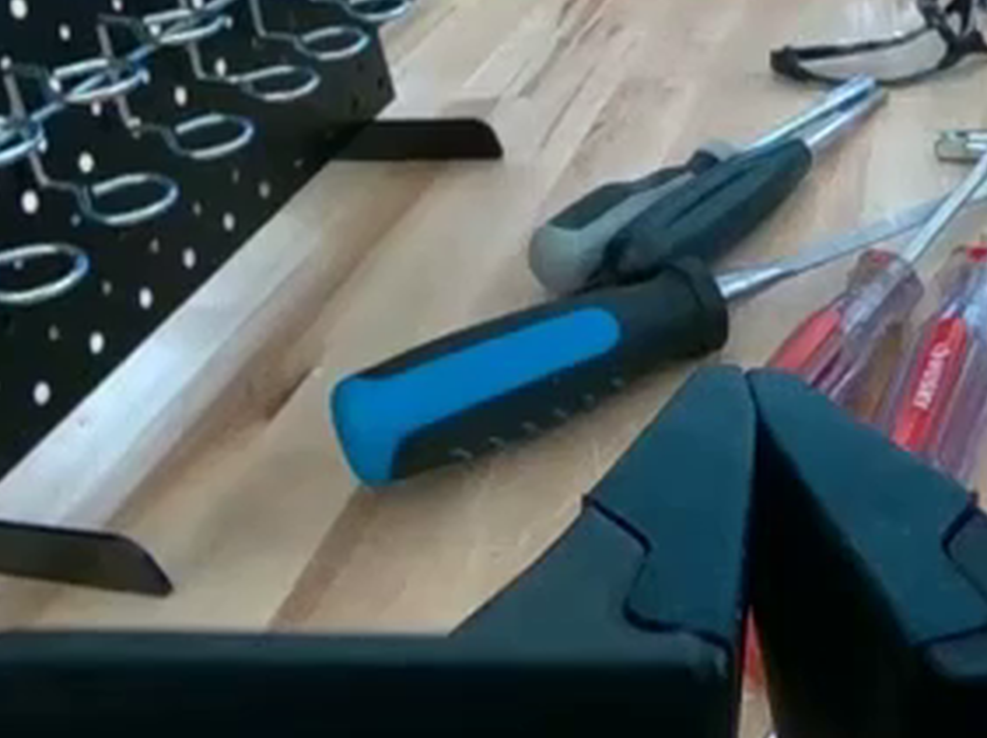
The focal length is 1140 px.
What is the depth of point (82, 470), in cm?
38.5
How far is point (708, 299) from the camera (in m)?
0.370
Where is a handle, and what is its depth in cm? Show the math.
Pixel: (495, 382)
Edge pixels: (342, 437), (721, 304)
Span in the image = sqrt((721 - 342)^2 + (437 - 304)^2) = 402 px
True span ≈ 12.5 cm
Depth = focal length * true span / span in the image = 1140 * 12.5 / 402 = 35.4 cm
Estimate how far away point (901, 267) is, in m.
0.388
